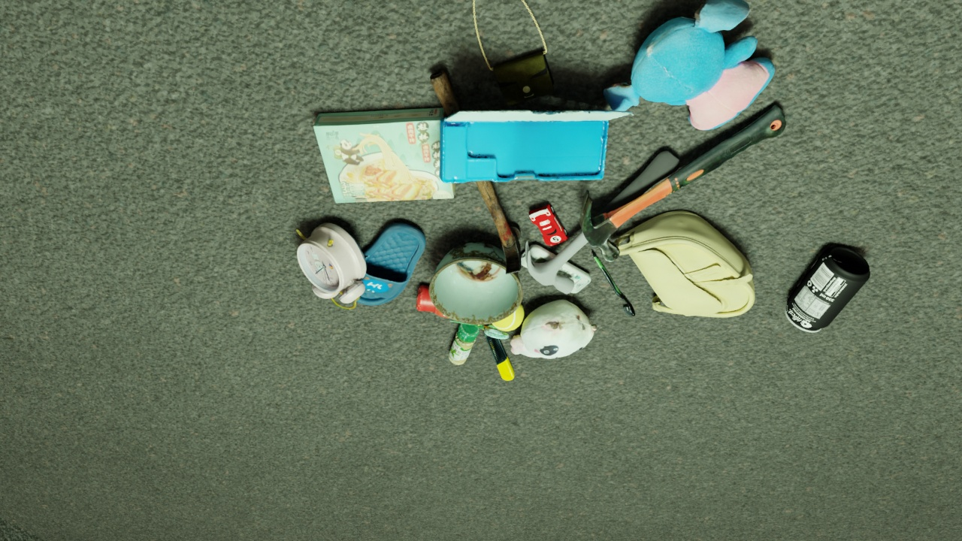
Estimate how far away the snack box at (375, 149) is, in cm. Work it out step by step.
Edges: (316, 116), (453, 197)
Real size across the line of sight ≈ 24.3 cm
Apparent size = √((453 - 316)² + (197 - 116)²) = 159 px
Focal length ≈ 690 px
Distance from the camera = focal length · real size / apparent size = 690 · 24.3 / 159 = 105.5 cm
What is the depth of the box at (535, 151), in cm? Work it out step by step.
Edges: (441, 146), (606, 146)
Real size across the line of sight ≈ 22.7 cm
Apparent size = 606 - 441 = 165 px
Distance from the camera = focal length · real size / apparent size = 690 · 22.7 / 165 = 94.9 cm
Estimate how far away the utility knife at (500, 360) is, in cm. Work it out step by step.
Edges: (486, 333), (507, 381)
Real size across the line of sight ≈ 10.4 cm
Apparent size = √((507 - 486)² + (381 - 333)²) = 52 px
Distance from the camera = focal length · real size / apparent size = 690 · 10.4 / 52 = 138.0 cm
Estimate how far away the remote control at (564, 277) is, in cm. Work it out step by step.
Edges: (522, 253), (584, 288)
Real size across the line of sight ≈ 12.6 cm
Apparent size = √((584 - 522)² + (288 - 253)²) = 71 px
Distance from the camera = focal length · real size / apparent size = 690 · 12.6 / 71 = 122.5 cm
